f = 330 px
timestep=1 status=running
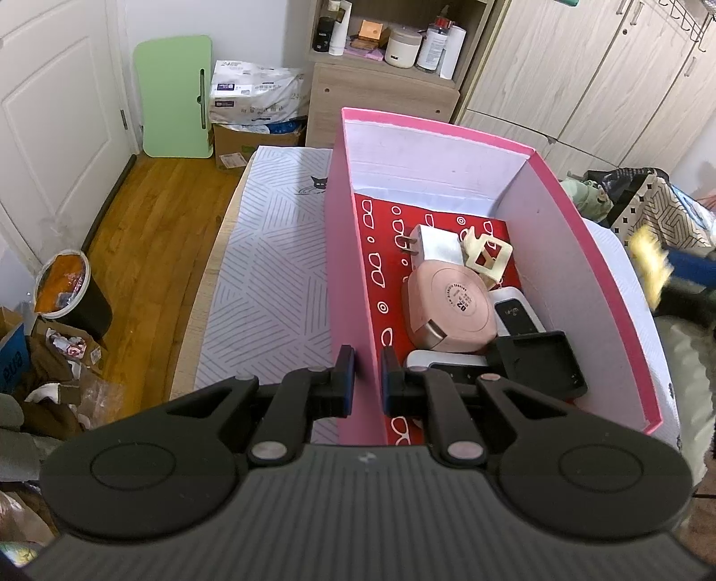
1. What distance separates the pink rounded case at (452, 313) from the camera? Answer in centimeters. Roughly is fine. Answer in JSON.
{"estimate_cm": 26}
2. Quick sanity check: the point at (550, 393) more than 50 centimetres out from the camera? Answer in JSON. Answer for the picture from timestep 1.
{"estimate": false}
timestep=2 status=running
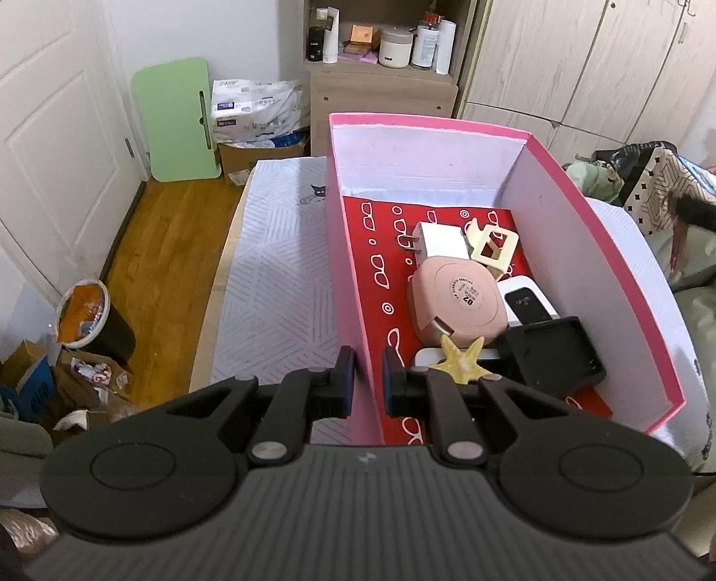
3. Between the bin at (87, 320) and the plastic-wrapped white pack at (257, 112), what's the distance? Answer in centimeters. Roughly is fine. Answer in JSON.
{"estimate_cm": 86}
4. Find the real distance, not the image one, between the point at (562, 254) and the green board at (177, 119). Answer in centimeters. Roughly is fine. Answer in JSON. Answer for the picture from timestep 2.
{"estimate_cm": 146}
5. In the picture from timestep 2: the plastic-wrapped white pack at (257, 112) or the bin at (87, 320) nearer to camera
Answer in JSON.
{"estimate": "bin"}
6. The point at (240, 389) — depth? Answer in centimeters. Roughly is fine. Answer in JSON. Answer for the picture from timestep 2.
{"estimate_cm": 8}
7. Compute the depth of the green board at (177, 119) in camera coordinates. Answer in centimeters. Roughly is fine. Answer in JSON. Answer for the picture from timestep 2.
{"estimate_cm": 116}
